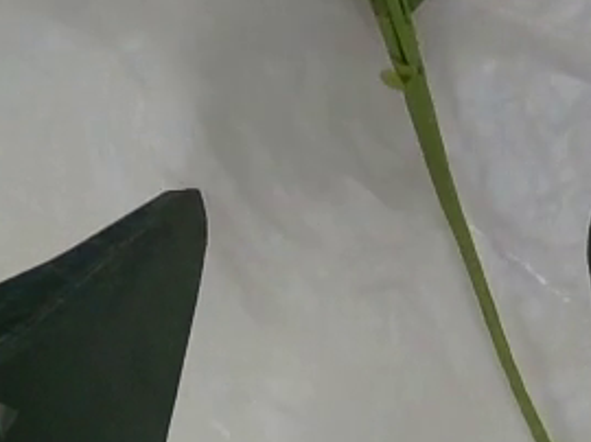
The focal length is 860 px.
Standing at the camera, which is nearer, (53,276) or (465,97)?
(53,276)

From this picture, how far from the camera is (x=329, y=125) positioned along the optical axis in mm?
242

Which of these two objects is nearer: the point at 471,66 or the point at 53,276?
the point at 53,276

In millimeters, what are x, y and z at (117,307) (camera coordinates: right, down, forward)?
(-22, 11, 114)

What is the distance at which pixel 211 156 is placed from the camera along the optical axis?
0.247 metres

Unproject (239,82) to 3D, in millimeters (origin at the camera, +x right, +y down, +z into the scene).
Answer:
(-15, -39, 242)

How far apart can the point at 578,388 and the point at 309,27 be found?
13.2cm

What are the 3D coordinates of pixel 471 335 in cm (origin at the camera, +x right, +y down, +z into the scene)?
(5.2, 3.3, 25.2)

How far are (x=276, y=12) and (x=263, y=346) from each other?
96 millimetres

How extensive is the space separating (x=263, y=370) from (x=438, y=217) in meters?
0.068

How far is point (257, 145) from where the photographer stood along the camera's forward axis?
245 mm

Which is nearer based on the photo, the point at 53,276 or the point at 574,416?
the point at 53,276

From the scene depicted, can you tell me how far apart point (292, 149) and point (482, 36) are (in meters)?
0.063

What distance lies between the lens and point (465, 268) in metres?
0.248

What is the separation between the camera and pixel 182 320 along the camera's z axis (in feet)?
0.486

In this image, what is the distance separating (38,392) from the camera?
93 mm

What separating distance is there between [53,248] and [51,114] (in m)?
0.038

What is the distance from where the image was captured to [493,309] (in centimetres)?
24.8

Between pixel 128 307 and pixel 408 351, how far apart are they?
149mm

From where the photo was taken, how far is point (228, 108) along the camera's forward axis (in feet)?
0.800

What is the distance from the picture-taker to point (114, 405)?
0.377 feet
